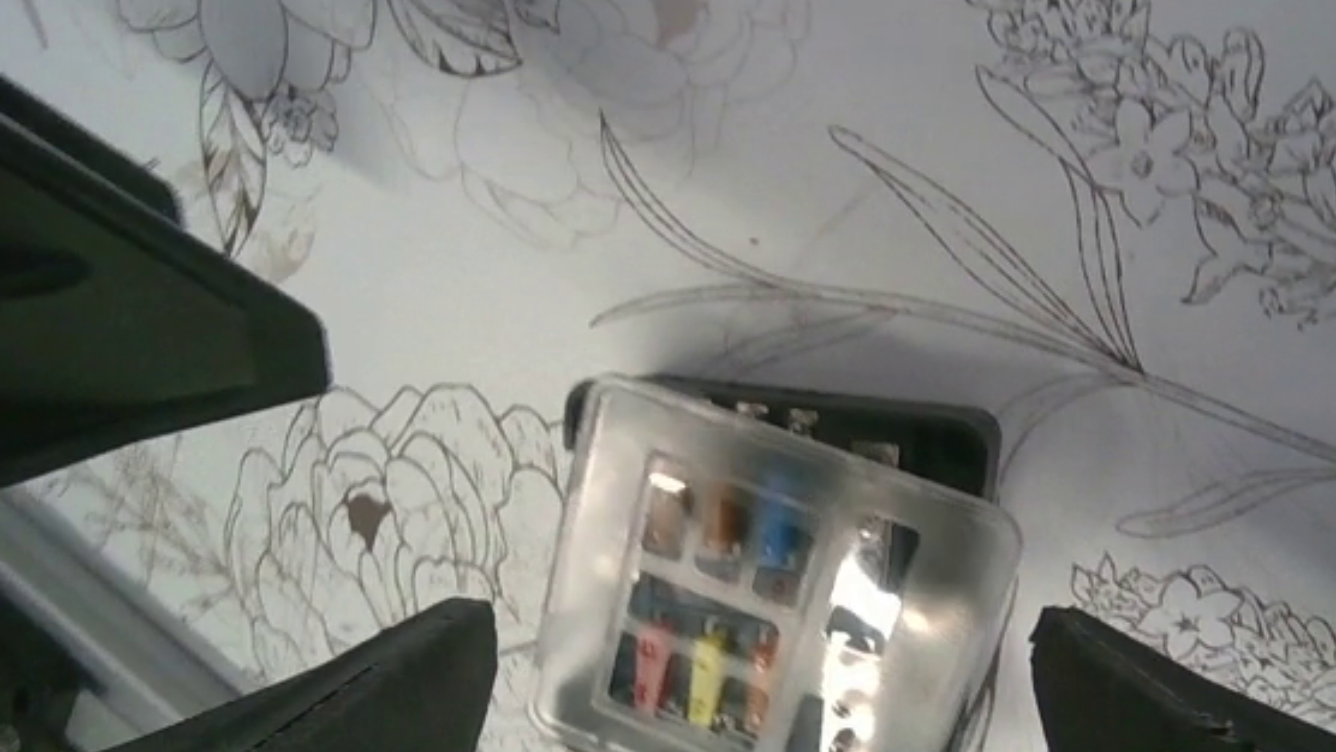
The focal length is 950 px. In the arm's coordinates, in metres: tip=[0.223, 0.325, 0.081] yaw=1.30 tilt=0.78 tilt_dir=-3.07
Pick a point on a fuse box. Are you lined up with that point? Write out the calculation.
Fuse box: at (782, 592)
Where the gripper would land if lowered straight down: (803, 580)
Offset right in the picture ≈ -0.005 m
Offset up in the picture ≈ -0.004 m
Picture right, in the arm's axes = (cos(yaw), sin(yaw)) = (cos(1.30), sin(1.30)) = (0.267, 0.964)
Picture up, in the arm's axes = (-sin(yaw), cos(yaw)) = (-0.964, 0.267)
Move = offset right × picture right + offset up × picture up = -0.005 × (0.267, 0.964) + (-0.004) × (-0.964, 0.267) = (0.003, -0.006) m
New position = tip + move = (0.223, 0.325) + (0.003, -0.006) = (0.226, 0.319) m
Length of the move = √(0.003² + (-0.006)²) = 0.007 m
Lined up (within 0.02 m)? 0.007 < 0.02, so yes
